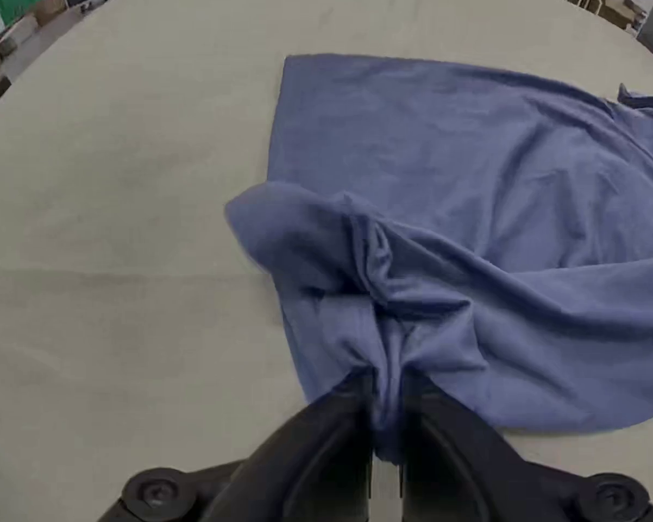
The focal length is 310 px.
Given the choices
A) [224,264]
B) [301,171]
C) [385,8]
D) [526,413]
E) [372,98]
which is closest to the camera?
[526,413]

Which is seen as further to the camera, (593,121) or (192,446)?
(593,121)

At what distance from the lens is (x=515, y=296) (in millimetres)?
150

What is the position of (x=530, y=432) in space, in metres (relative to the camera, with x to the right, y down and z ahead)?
(0.107, 0.099, 0.129)

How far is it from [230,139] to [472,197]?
0.190 m

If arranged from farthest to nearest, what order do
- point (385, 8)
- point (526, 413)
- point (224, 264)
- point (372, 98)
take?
point (385, 8) → point (372, 98) → point (224, 264) → point (526, 413)

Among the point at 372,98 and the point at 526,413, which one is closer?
the point at 526,413

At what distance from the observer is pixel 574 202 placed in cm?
17.6

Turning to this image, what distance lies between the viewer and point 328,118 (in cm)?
23.6

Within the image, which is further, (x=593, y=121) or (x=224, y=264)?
(x=593, y=121)

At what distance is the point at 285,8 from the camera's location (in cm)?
36.8

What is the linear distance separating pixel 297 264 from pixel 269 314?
3.2 cm

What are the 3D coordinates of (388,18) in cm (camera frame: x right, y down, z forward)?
(7.1, -34.2, 34.2)

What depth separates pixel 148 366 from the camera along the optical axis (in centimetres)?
15.9

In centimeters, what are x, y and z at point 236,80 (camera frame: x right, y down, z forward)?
(-9.9, -17.9, 27.3)

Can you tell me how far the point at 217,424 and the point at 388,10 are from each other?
52.7 cm

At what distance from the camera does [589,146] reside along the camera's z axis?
0.209 m

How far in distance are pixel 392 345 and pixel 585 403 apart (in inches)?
4.90

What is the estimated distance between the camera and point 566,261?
16.2 cm

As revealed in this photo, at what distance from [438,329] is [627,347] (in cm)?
14.3

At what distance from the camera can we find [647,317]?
0.128 meters

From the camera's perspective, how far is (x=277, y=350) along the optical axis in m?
0.161

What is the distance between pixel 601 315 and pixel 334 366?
0.163 m
